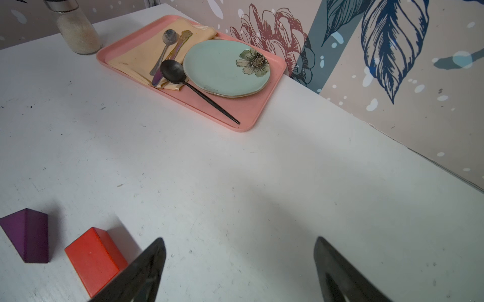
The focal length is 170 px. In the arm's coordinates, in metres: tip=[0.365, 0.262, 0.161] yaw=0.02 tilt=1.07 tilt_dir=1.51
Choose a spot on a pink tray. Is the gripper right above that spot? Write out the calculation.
Pink tray: at (246, 127)
Spot straight below the gripper: (224, 261)
Error right in the image ≈ 0.027 m
Error up in the image ≈ 0.200 m
Image right, in the arm's axes = (cos(yaw), sin(yaw)) = (cos(0.02), sin(0.02)) = (1.000, 0.020)
Image up, in the arm's axes = (-sin(yaw), cos(yaw)) = (-0.020, 1.000)
Move = error right · image right + error up · image up = 0.027 · (1.000, 0.020) + 0.200 · (-0.020, 1.000) = (0.023, 0.201) m
Goal = tip + move = (0.365, 0.262) + (0.023, 0.201) = (0.388, 0.463) m
Length of the move = √(0.023² + 0.201²) = 0.202 m
Lined up (within 0.02 m)? 0.202 ≥ 0.02, so no
